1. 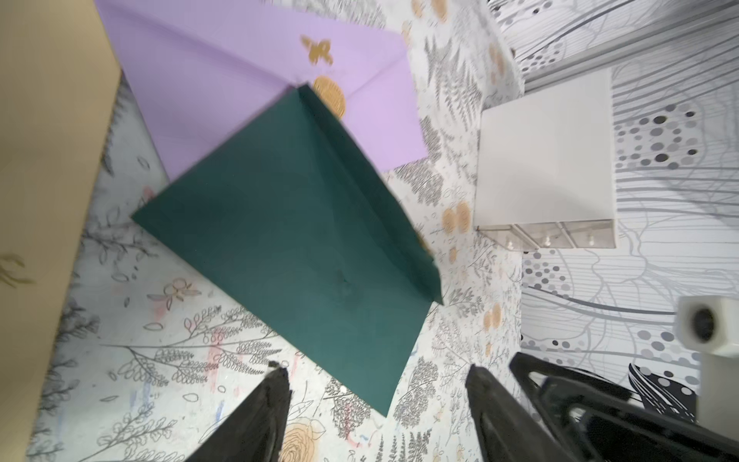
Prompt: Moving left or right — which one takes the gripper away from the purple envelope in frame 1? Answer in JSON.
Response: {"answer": "right"}

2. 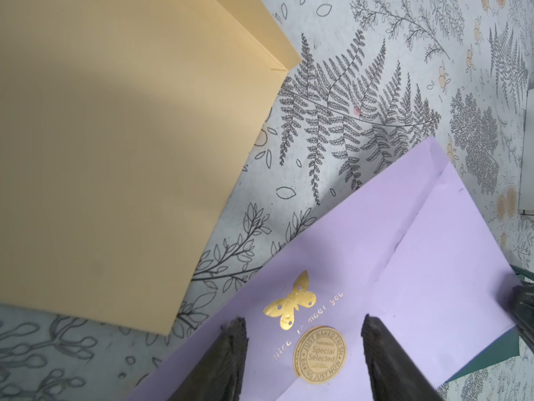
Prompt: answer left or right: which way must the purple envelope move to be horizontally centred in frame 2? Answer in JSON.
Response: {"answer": "left"}

